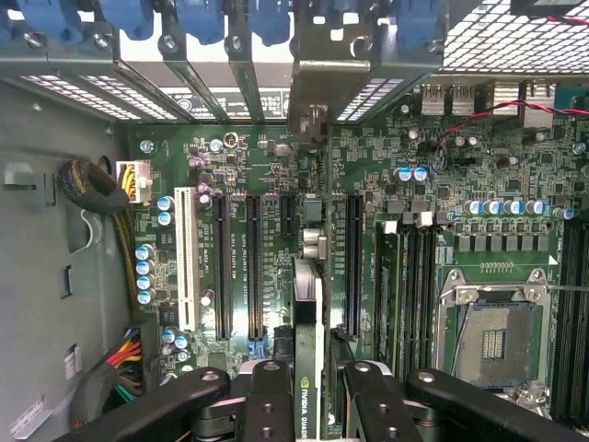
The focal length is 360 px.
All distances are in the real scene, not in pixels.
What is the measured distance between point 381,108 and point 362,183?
58 millimetres

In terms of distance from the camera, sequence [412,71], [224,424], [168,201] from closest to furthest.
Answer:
[224,424], [412,71], [168,201]

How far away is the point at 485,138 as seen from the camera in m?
0.225

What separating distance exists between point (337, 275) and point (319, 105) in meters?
0.108

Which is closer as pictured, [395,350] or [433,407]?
[433,407]

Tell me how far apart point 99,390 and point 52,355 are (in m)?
0.029

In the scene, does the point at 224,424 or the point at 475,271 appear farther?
the point at 475,271

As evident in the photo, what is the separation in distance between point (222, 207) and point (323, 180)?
0.208ft

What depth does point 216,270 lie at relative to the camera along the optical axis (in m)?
0.225

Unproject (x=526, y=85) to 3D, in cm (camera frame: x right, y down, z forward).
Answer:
(12.6, -7.6, 19.4)

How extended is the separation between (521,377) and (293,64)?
0.820ft

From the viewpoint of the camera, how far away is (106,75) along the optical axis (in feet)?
0.402

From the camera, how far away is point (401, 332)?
23.4cm

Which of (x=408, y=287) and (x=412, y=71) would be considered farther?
(x=408, y=287)

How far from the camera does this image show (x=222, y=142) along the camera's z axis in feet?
0.722

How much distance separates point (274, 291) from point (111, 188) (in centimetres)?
11.1

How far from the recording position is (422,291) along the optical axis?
232mm

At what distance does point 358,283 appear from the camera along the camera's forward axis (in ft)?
0.749

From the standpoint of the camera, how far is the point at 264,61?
0.116 metres

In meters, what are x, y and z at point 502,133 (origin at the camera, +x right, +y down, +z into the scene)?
(0.131, -0.058, 0.224)

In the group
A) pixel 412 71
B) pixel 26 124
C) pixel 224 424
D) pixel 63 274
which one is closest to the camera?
pixel 224 424

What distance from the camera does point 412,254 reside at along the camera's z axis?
8.98 inches

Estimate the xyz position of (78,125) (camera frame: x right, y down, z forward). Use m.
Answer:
(-0.105, -0.049, 0.176)
